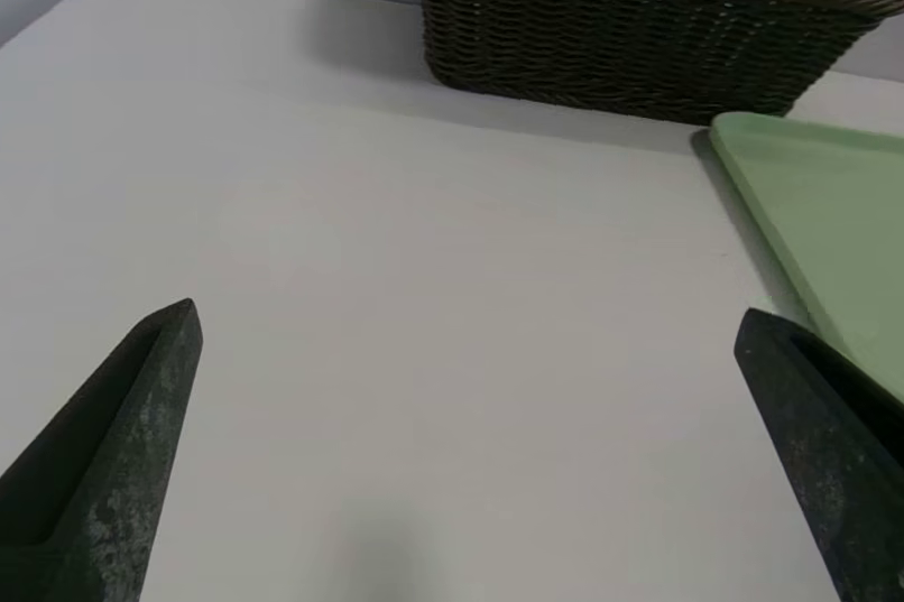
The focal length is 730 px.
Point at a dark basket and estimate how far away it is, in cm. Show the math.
Pixel: (574, 22)
Edge pixels: (424, 30), (869, 30)
Size in pixels = 869 - 424 = 445 px
Real size ~ 25.1 cm
Distance from the camera = focal length * real size / size in pixels = 730 * 25.1 / 445 = 41.2 cm
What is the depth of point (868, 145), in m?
0.462
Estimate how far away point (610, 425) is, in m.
0.254
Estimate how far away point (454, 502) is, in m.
0.221
